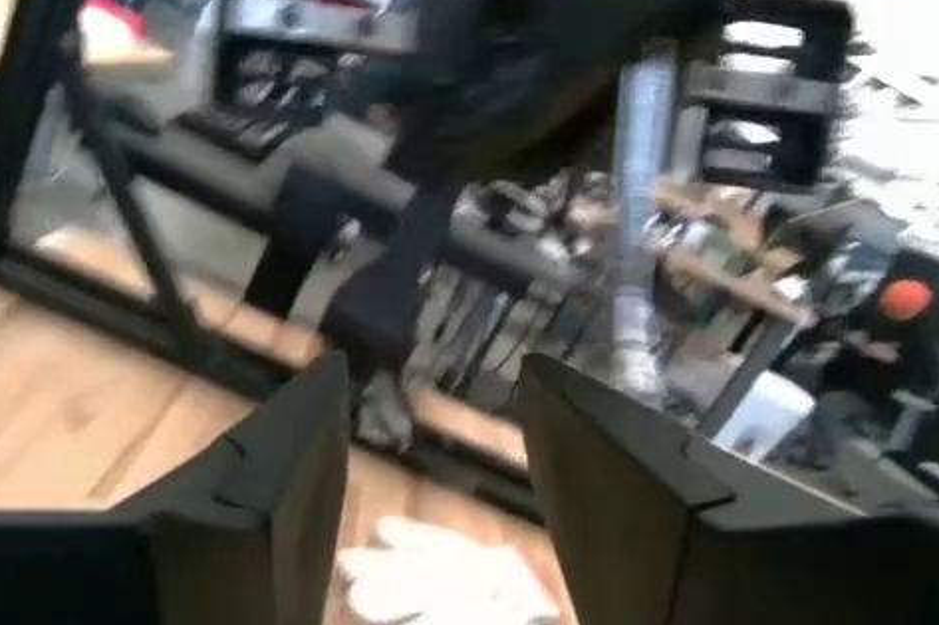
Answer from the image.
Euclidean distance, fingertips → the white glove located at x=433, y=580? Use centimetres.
42.9 centimeters
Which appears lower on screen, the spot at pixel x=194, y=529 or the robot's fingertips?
the spot at pixel x=194, y=529
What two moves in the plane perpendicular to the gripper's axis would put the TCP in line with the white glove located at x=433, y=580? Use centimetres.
3.1 centimeters to the right; 32.9 centimeters down
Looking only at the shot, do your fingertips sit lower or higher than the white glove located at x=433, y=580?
higher
